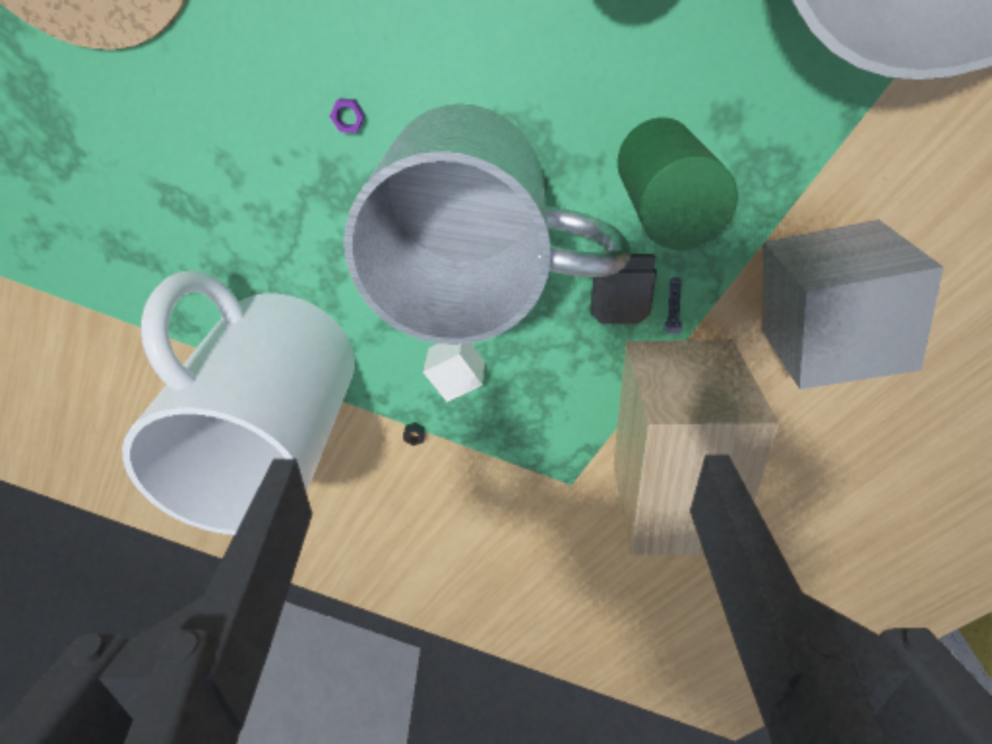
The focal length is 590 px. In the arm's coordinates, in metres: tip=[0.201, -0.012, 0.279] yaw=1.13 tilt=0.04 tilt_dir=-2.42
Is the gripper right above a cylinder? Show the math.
Cylinder: at (677, 185)
Spot straight below the gripper: (510, 209)
Error right in the picture ~ 0.061 m
Error up in the picture ~ 0.031 m
Picture right, in the arm's axes = (cos(yaw), sin(yaw)) = (cos(1.13), sin(1.13)) = (0.427, 0.904)
Picture up, in the arm's axes = (-sin(yaw), cos(yaw)) = (-0.904, 0.427)
Move = error right * picture right + error up * picture up = 0.061 * (0.427, 0.904) + 0.031 * (-0.904, 0.427) = (-0.002, 0.068) m
New position = tip + move = (0.201, -0.012) + (-0.002, 0.068) = (0.199, 0.056) m
Distance to move = sqrt((-0.002)**2 + 0.068**2) = 0.068 m
Lined up (within 0.02 m)? 0.068 >= 0.02, so no
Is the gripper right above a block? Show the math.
Block: at (454, 369)
Spot straight below the gripper: (510, 209)
Error right in the picture ~ -0.029 m
Error up in the picture ~ -0.081 m
Picture right, in the arm's axes = (cos(yaw), sin(yaw)) = (cos(1.13), sin(1.13)) = (0.427, 0.904)
Picture up, in the arm's axes = (-sin(yaw), cos(yaw)) = (-0.904, 0.427)
Move = error right * picture right + error up * picture up = -0.029 * (0.427, 0.904) + (-0.081) * (-0.904, 0.427) = (0.061, -0.061) m
New position = tip + move = (0.201, -0.012) + (0.061, -0.061) = (0.262, -0.073) m
Distance to move = sqrt(0.061**2 + (-0.061)**2) = 0.086 m
Lined up (within 0.02 m)? 0.086 >= 0.02, so no
